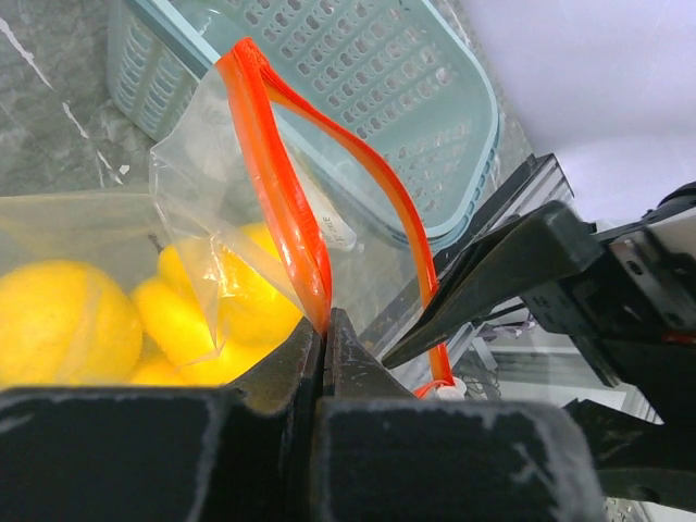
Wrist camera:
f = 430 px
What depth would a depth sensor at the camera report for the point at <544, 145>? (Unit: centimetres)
76.4 cm.
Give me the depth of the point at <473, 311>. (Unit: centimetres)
17.1 cm.
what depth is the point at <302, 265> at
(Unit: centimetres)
11.2 cm.
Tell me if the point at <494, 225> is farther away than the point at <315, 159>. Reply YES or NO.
YES.
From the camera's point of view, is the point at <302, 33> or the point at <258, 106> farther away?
The point at <302, 33>.
